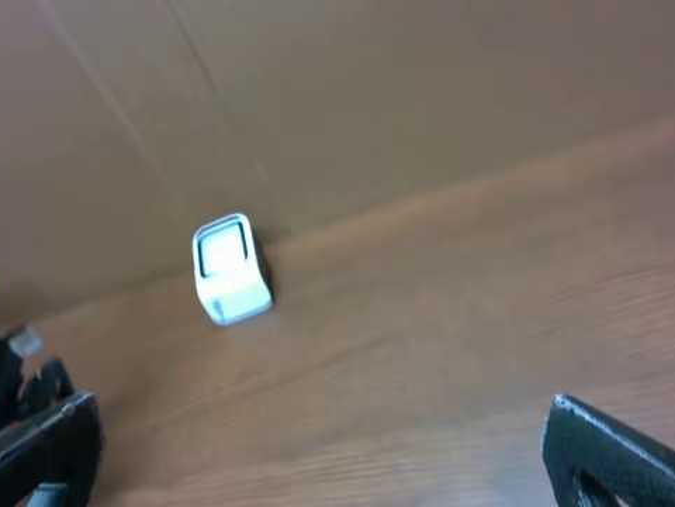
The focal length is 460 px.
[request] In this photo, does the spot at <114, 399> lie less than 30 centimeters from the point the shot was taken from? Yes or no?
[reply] No
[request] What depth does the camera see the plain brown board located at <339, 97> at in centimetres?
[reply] 60 centimeters
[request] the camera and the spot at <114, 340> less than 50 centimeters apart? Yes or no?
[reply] No
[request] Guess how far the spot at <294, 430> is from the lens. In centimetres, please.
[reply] 45 centimeters
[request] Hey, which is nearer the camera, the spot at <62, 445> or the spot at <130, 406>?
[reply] The spot at <62, 445>
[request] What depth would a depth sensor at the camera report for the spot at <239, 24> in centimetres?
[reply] 54 centimeters
